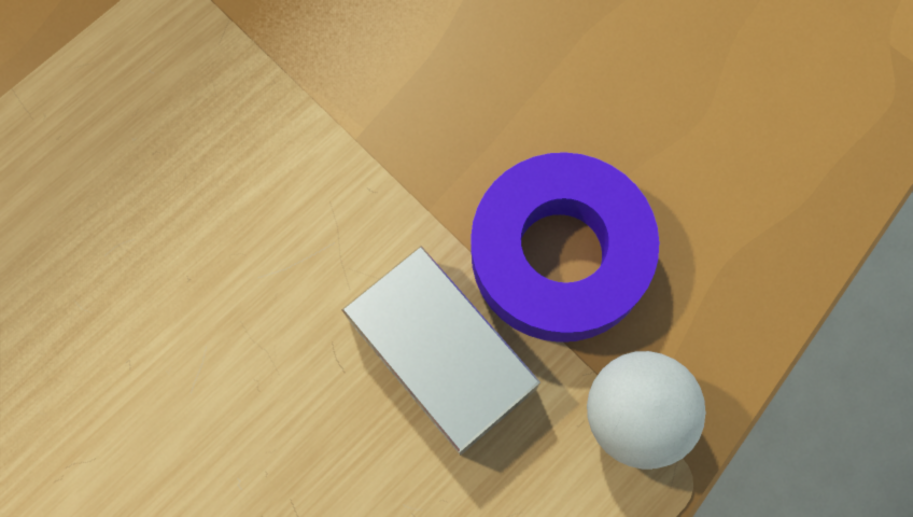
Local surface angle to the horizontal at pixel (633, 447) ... 51 deg
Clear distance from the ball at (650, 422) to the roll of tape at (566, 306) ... 1.3 cm
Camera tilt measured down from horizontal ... 74 deg
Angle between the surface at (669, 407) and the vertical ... 78 deg
